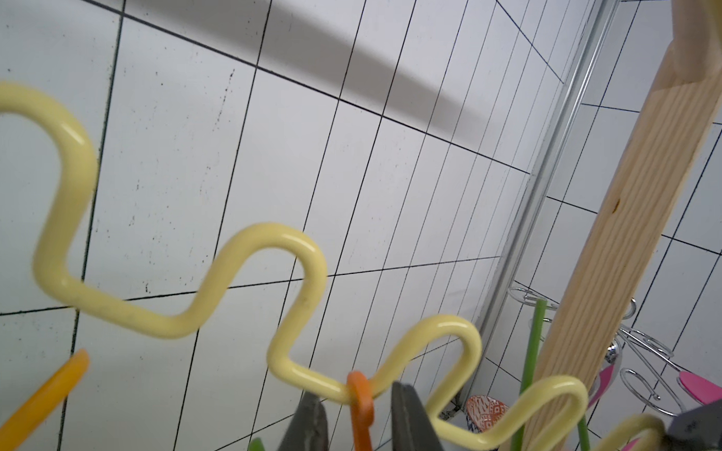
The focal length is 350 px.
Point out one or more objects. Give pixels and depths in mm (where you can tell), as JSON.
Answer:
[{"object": "orange clothespin", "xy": [363, 423], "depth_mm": 90}, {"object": "wavy bar", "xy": [181, 321]}]

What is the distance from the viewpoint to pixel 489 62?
420mm

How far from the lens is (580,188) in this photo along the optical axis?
24.63 inches

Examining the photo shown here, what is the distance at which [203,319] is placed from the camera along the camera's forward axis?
9.6 cm

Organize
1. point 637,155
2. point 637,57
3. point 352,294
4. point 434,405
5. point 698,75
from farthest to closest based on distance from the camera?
1. point 637,57
2. point 352,294
3. point 637,155
4. point 698,75
5. point 434,405

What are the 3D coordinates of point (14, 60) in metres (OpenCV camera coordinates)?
(-0.157, -0.070, 0.150)

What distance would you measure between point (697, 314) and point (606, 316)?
0.358 m

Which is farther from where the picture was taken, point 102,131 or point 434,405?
point 102,131

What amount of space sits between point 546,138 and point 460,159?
0.281 meters

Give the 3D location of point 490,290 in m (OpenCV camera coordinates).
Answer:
(0.252, 0.116, 0.699)

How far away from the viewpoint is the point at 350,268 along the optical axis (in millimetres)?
376

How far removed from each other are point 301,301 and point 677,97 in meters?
0.348

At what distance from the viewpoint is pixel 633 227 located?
0.992 ft

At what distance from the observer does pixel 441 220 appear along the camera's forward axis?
477mm

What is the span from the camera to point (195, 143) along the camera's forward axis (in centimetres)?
21.7

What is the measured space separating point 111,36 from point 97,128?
4.5 centimetres

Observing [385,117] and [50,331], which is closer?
[50,331]

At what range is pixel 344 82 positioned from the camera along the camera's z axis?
0.915 feet
